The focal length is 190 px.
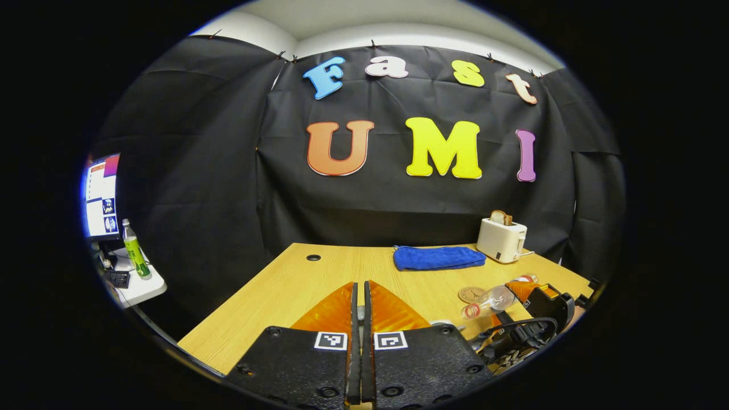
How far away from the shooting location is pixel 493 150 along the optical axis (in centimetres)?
65.0

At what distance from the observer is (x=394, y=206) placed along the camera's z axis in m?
0.739

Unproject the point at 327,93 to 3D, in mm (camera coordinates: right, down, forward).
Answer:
(-182, -675, 757)

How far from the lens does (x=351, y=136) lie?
2.496ft

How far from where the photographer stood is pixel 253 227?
762 millimetres

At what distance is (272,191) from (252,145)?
28.4 centimetres

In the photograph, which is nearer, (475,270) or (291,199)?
(475,270)

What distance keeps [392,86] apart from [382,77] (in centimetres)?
9.6

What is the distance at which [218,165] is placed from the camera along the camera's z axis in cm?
57.1

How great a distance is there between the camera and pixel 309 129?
0.771 metres

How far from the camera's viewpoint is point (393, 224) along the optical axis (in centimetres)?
75.1

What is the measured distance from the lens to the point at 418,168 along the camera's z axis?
28.53 inches

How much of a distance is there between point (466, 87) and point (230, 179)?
126.1cm

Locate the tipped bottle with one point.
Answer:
(494,298)

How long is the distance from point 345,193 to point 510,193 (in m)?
0.781

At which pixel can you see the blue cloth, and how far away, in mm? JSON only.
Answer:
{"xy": [438, 257], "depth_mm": 584}

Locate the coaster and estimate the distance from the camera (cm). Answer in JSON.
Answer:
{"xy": [472, 294], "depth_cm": 36.8}

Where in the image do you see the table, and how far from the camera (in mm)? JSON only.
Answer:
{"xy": [285, 285], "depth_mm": 424}

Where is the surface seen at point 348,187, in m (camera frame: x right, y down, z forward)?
(-0.057, -0.102, 0.759)

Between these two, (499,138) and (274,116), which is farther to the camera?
(274,116)
